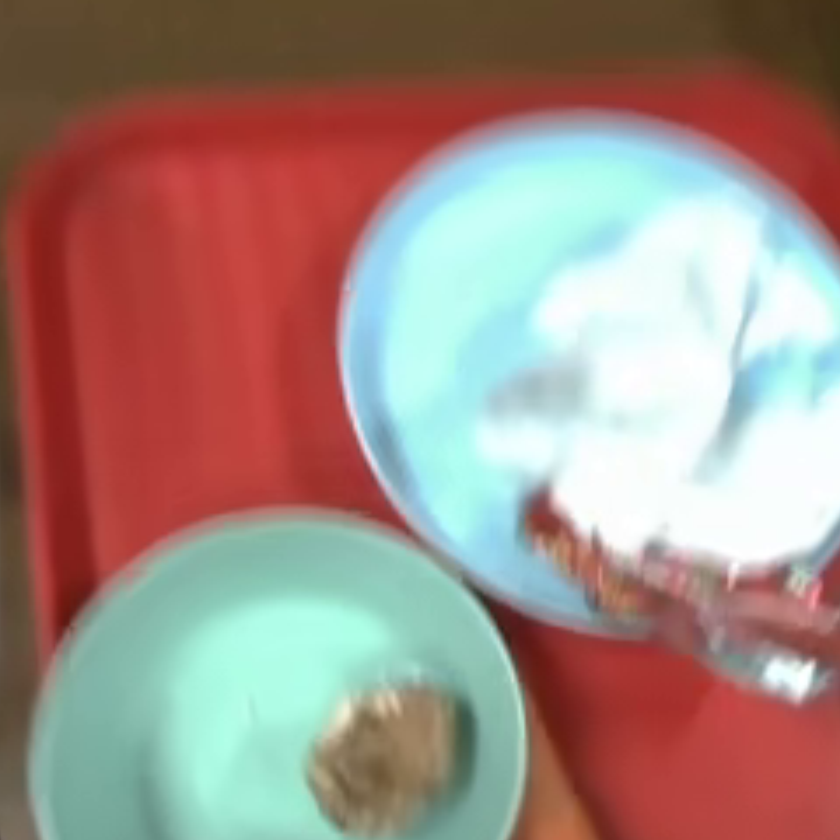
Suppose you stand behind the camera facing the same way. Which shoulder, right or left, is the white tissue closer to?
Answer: right
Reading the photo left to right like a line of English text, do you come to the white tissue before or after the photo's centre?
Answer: after
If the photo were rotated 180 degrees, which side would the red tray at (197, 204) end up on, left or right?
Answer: right
